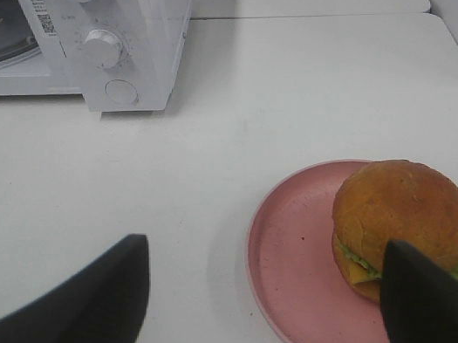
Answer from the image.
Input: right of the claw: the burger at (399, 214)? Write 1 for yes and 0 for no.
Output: 1
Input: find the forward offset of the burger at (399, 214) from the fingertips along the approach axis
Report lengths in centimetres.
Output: Approx. 13 cm.
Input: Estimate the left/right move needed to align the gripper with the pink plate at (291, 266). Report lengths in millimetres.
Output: Right by 23 mm.
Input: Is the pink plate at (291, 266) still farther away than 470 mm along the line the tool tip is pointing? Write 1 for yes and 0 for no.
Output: 0
